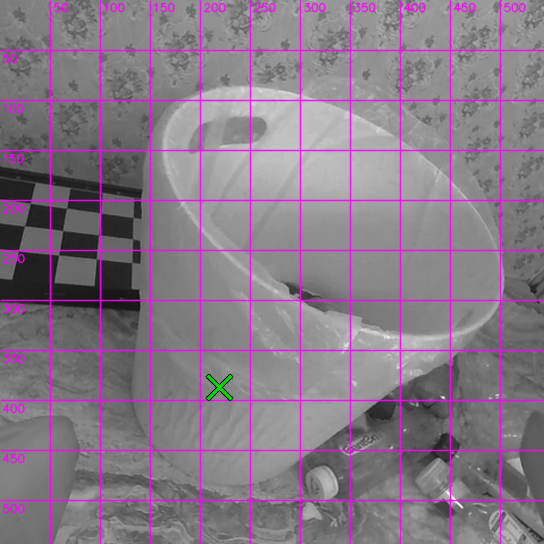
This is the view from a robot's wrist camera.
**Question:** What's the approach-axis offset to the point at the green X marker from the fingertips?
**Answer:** 15.5 cm

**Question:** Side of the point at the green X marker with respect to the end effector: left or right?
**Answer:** left

